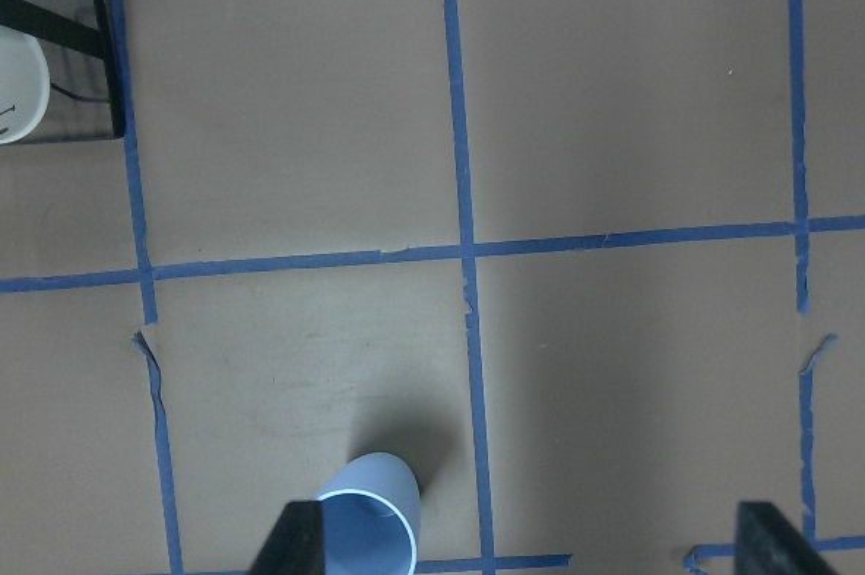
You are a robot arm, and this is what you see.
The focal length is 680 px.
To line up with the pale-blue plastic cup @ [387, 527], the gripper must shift left.
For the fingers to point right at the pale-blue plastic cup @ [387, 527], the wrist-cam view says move down.
